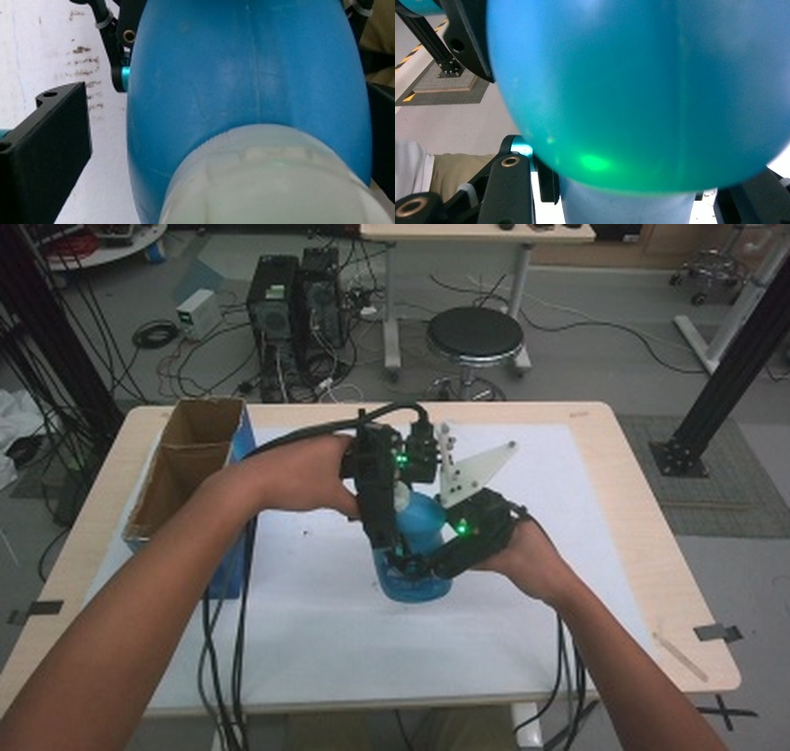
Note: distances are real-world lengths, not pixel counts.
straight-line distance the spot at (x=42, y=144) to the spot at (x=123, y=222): 275 mm
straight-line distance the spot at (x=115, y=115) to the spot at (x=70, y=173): 225 mm
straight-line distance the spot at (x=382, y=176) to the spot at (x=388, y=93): 22 mm
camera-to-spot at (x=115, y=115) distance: 313 mm
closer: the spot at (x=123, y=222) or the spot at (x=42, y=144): the spot at (x=42, y=144)
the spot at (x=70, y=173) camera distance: 93 mm
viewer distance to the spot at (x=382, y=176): 88 mm
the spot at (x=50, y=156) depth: 80 mm
